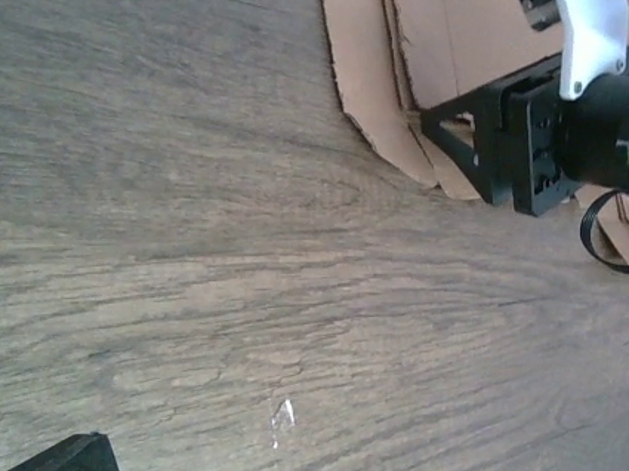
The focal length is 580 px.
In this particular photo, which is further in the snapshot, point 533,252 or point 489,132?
point 533,252

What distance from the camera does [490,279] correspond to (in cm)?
40.3

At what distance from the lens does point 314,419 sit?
0.956 feet

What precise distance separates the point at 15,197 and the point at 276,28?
0.555 feet

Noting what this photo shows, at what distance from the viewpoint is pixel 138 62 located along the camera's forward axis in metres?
0.279

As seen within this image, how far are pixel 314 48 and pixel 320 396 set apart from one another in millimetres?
199

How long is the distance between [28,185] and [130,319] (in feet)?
0.214

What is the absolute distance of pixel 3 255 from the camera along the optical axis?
0.228m

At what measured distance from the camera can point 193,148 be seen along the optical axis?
0.285 metres

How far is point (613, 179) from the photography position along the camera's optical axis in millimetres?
268

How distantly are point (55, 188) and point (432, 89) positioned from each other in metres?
0.254

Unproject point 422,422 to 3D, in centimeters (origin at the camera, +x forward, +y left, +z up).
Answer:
(33.5, -6.4, -11.1)

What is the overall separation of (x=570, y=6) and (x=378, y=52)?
0.143 m

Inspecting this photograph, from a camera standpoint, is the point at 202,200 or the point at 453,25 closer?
the point at 202,200

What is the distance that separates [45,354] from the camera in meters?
0.228

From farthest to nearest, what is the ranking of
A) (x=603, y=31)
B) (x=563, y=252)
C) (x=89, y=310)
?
(x=563, y=252), (x=603, y=31), (x=89, y=310)

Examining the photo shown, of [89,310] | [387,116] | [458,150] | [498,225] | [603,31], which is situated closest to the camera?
[89,310]

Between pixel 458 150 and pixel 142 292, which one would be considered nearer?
pixel 142 292

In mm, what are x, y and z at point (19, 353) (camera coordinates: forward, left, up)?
(224, 108, -43)

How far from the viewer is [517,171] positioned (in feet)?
0.942

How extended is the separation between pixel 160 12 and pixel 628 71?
0.244 metres

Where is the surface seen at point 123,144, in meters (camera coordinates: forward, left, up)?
(0.265, 0.083, 0.040)

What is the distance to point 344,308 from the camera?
31.9 cm
